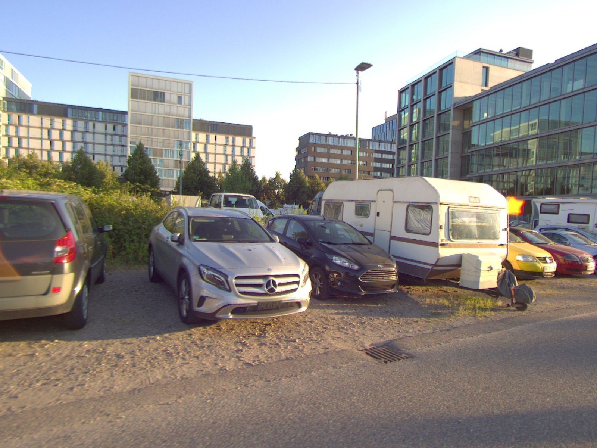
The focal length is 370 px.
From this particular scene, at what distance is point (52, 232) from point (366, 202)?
6676mm

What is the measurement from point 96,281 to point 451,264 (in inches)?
273

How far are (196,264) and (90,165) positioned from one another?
67.6 m

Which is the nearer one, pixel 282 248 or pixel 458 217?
pixel 282 248

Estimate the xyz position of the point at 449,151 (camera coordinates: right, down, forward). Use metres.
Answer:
(23.08, -10.63, 57.07)

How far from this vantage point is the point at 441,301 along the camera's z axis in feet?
23.5

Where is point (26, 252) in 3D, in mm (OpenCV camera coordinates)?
(-2853, 290, 3754)

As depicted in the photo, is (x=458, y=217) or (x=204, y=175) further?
(x=204, y=175)

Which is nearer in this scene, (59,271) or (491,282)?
(59,271)

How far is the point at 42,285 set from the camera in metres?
3.77

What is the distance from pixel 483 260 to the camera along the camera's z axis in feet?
23.6

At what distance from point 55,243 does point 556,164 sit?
4813cm

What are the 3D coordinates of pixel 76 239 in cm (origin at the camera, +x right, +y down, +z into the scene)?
(-272, 18, 440)

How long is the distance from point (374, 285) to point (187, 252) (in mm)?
3300

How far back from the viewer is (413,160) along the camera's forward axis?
217ft

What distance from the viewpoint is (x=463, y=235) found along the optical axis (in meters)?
8.57

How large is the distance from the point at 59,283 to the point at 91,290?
257cm

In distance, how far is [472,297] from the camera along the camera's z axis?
7564 mm

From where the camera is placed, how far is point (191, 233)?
6427mm

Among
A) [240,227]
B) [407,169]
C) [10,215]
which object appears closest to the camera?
[10,215]

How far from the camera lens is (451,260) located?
292 inches

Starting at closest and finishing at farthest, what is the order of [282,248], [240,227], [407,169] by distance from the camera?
1. [282,248]
2. [240,227]
3. [407,169]

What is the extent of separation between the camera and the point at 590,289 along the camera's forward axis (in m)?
9.34
